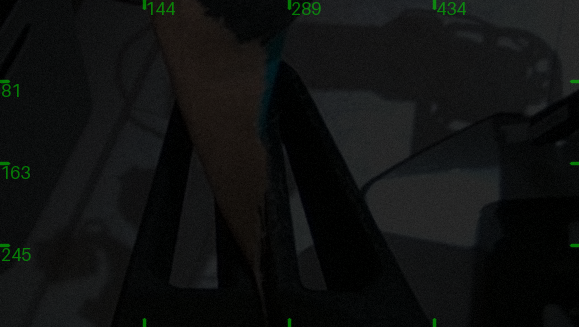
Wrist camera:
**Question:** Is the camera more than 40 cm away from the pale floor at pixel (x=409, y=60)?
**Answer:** yep

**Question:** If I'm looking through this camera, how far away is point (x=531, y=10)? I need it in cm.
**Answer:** 103.5 cm

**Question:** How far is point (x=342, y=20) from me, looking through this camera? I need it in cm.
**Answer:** 99.8 cm

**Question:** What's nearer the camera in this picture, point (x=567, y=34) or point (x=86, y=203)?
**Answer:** point (x=86, y=203)

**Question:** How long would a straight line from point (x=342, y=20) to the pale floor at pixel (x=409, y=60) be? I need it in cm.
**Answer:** 10.4 cm

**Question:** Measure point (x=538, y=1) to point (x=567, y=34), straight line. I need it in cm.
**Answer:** 6.0 cm

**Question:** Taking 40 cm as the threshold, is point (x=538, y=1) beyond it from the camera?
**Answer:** yep

